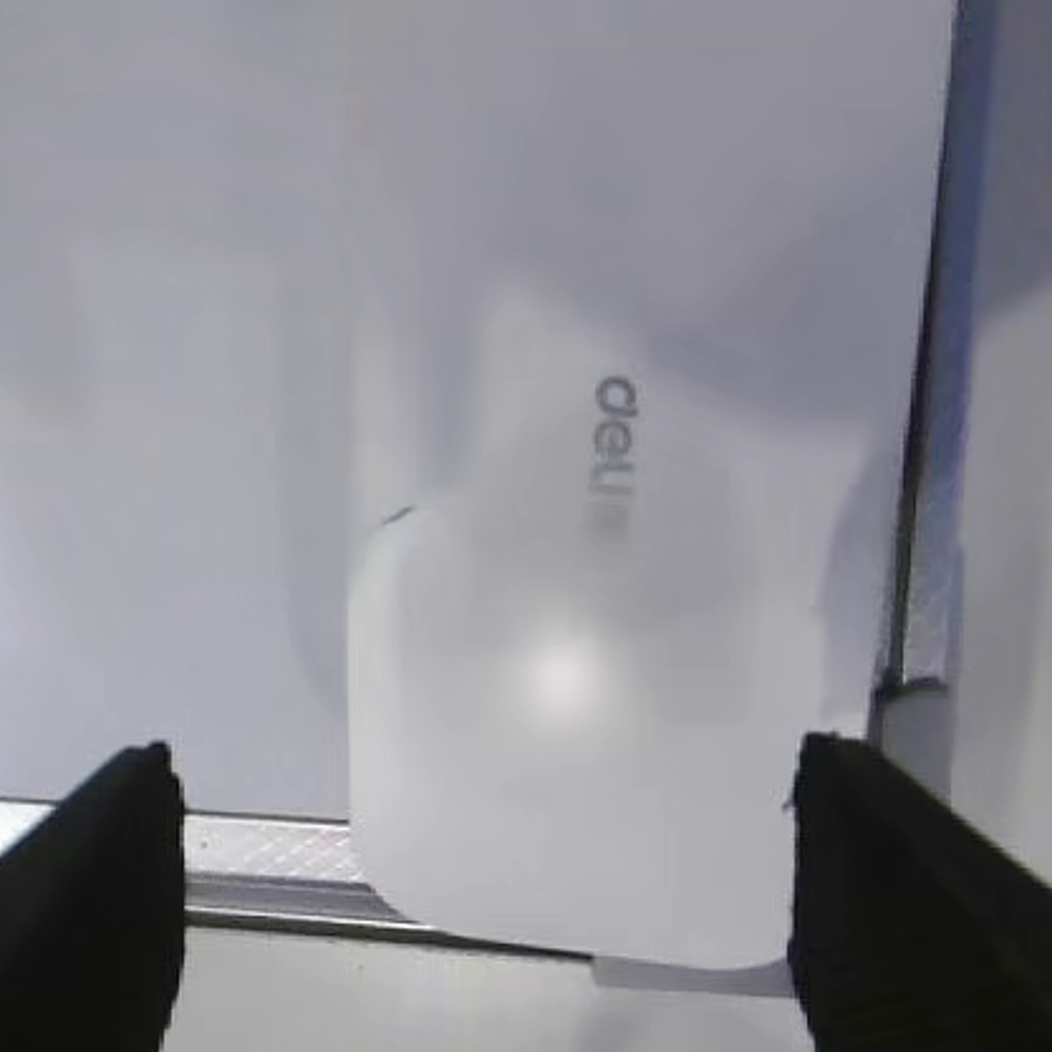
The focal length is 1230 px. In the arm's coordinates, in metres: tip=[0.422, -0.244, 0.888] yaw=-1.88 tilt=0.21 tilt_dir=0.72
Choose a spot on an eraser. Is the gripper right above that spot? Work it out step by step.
Eraser: pixel (599, 654)
Spot straight below the gripper: (520, 693)
Error right in the picture ≈ 0.010 m
Error up in the picture ≈ 0.006 m
Picture right, in the arm's axes = (cos(yaw), sin(yaw)) = (cos(-1.88), sin(-1.88)) = (-0.304, -0.953)
Picture up, in the arm's axes = (-sin(yaw), cos(yaw)) = (0.953, -0.304)
Move = error right · picture right + error up · picture up = 0.010 · (-0.304, -0.953) + 0.006 · (0.953, -0.304) = (0.003, -0.011) m
Target = tip + move = (0.422, -0.244) + (0.003, -0.011) = (0.425, -0.255) m
Distance to move = √(0.003² + (-0.011)²) = 0.011 m
Lined up (within 0.02 m)? 0.011 < 0.02, so yes
